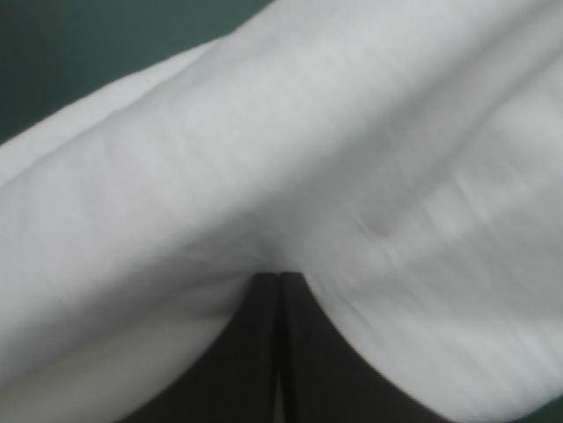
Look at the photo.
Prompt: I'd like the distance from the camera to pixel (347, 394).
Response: 0.065 meters

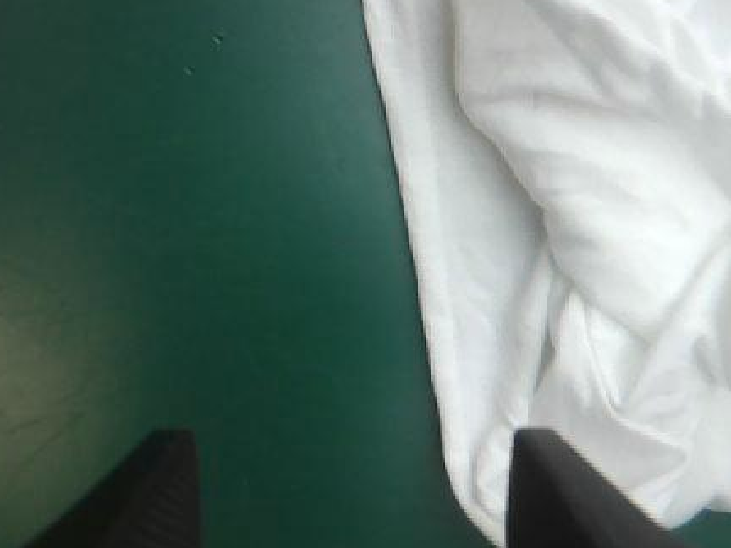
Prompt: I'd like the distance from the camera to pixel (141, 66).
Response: 0.266 meters

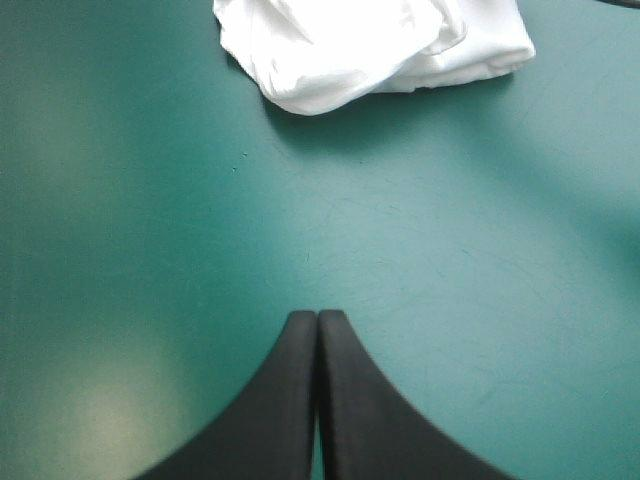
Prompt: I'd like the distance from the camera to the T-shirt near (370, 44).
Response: 0.372 meters

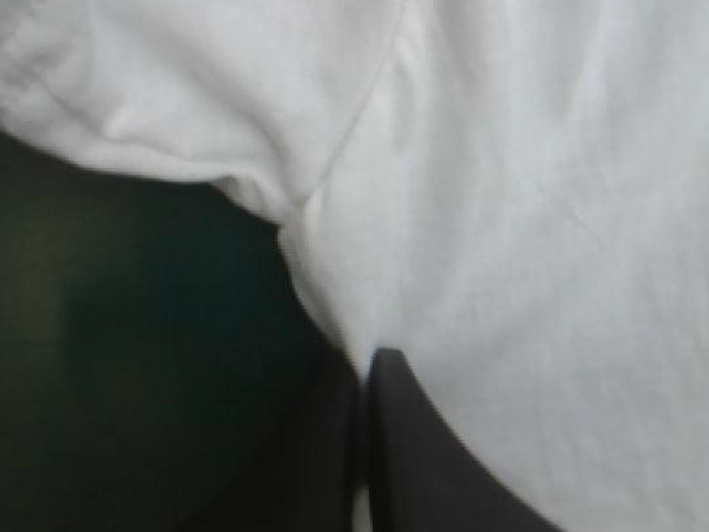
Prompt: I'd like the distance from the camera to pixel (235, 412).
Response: 0.126 meters

